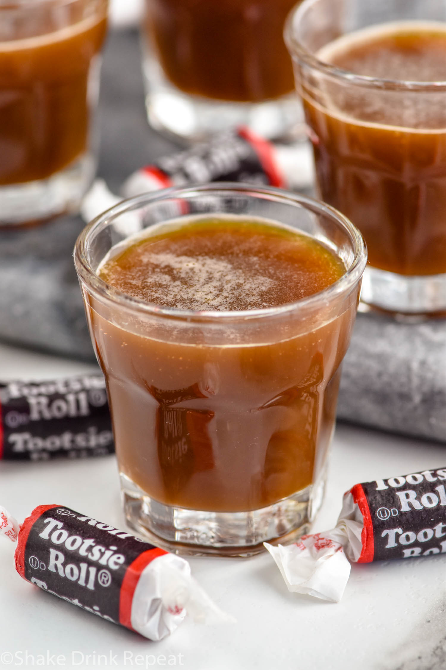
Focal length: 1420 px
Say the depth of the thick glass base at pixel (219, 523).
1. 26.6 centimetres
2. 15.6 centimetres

1.

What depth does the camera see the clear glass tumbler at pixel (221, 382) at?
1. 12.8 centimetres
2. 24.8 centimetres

2.

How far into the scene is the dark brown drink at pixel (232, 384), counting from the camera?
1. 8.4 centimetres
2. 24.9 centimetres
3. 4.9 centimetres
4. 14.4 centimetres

2.

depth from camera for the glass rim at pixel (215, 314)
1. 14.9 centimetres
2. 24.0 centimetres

2.

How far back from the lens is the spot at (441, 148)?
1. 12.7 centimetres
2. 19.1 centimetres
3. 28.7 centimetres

3.

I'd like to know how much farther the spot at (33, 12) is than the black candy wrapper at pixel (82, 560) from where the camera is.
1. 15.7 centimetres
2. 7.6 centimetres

2.

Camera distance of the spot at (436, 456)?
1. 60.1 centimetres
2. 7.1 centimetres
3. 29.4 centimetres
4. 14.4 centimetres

3.

